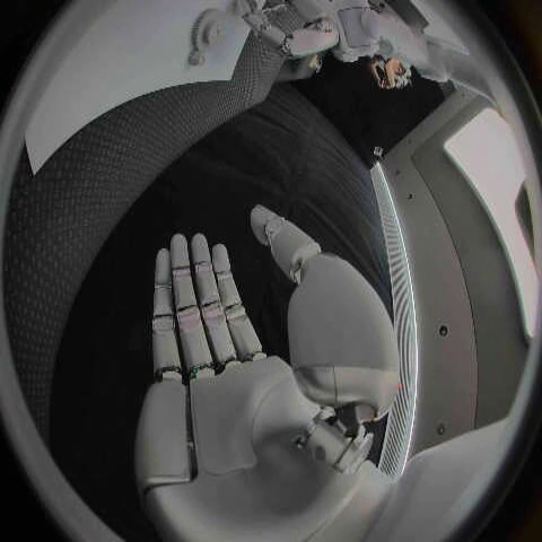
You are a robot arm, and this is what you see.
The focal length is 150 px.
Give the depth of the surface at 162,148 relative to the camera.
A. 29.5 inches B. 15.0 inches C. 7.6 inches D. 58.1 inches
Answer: C. 7.6 inches
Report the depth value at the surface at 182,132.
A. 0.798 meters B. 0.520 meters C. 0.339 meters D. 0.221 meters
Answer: D. 0.221 meters
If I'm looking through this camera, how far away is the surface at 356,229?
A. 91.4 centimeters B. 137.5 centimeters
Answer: B. 137.5 centimeters
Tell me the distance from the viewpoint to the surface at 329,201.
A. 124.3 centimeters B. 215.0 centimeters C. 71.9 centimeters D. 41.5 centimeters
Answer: A. 124.3 centimeters
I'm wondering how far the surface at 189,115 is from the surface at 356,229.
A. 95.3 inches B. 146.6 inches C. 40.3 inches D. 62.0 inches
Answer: D. 62.0 inches
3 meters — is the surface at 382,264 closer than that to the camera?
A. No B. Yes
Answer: B. Yes
